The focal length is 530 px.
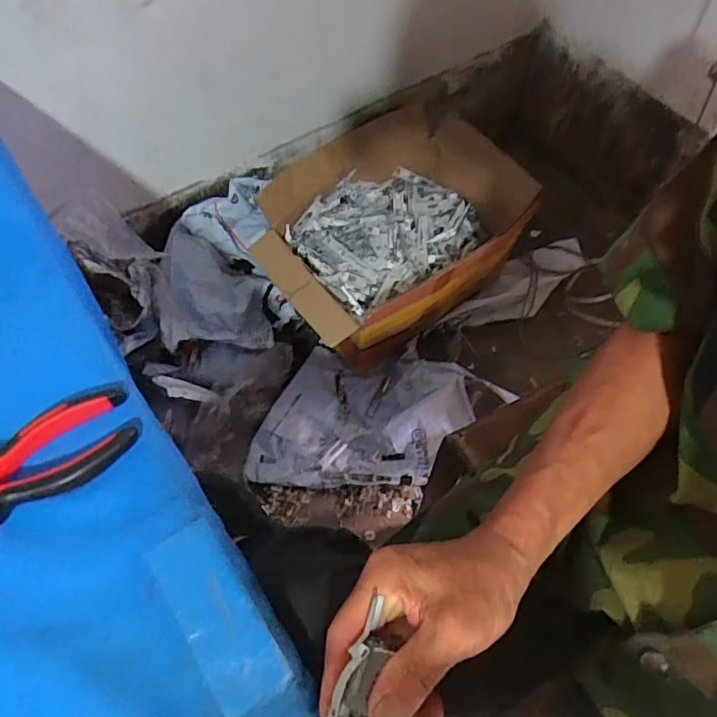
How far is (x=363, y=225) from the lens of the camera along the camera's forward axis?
1.026 metres

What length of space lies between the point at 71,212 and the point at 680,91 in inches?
46.21

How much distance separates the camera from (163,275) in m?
0.936

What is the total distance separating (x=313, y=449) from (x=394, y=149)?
62.5cm

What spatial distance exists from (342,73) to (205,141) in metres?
0.389

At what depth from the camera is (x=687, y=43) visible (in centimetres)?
99.6

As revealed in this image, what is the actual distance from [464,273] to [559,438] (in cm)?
66.1

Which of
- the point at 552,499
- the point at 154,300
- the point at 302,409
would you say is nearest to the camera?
the point at 552,499

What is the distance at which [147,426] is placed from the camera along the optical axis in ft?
1.250

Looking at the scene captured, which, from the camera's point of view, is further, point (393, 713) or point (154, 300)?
point (154, 300)

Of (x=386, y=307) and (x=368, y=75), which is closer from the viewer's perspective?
(x=386, y=307)

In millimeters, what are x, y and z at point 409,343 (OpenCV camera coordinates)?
(107, -30, 1093)

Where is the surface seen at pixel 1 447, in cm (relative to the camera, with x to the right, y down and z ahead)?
(-23.5, 6.0, 36.2)

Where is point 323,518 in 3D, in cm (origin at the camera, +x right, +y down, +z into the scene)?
(-6.3, 29.6, 97.0)

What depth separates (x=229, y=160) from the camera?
4.227 ft

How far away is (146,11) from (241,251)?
40.4 cm

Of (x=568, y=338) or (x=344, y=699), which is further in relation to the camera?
(x=568, y=338)

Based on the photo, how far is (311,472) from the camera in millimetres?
987

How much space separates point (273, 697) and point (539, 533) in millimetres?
183

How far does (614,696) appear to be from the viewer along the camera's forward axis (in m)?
0.308

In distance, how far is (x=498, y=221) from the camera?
3.770 ft

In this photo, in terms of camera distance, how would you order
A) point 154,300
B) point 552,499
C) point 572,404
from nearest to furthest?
point 552,499, point 572,404, point 154,300

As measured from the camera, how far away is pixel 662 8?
93.0 cm
